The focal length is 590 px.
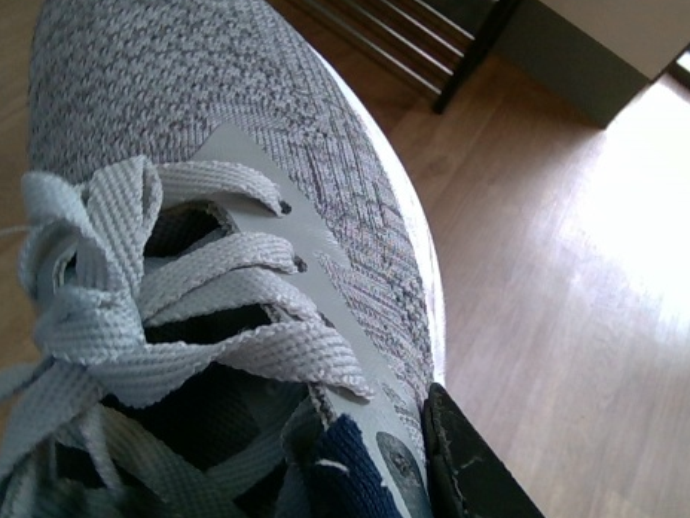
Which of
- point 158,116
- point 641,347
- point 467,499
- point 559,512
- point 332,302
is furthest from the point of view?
point 641,347

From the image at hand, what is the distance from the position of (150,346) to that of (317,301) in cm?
2.6

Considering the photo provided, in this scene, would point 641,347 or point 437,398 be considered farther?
point 641,347

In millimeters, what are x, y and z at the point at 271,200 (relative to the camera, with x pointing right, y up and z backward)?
(-13, 10, -106)

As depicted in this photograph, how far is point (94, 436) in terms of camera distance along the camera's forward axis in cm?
8.8

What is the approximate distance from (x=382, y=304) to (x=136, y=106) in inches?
2.56

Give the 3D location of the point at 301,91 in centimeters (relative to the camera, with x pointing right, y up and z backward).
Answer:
(-1.0, 3.7, -13.2)

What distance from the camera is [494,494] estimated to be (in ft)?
0.226

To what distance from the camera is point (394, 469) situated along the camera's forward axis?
0.072 m

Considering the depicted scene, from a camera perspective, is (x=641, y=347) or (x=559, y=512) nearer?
(x=559, y=512)

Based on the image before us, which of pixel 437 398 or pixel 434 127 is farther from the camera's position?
pixel 434 127

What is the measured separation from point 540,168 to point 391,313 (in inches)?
34.56

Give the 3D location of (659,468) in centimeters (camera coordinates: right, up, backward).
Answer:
(38.5, -25.6, -70.0)

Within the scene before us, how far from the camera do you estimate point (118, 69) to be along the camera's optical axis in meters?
0.128

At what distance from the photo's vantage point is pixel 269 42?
139 millimetres

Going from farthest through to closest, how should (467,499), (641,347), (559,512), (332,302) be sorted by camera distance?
(641,347), (559,512), (332,302), (467,499)

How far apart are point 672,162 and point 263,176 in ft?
3.753

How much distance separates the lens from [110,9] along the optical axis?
13.8 centimetres

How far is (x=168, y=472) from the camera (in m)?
0.093

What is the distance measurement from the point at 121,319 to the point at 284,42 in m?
0.087

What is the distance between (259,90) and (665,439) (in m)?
0.775

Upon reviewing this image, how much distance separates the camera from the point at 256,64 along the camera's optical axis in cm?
13.3

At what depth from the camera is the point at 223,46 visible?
13.3 centimetres
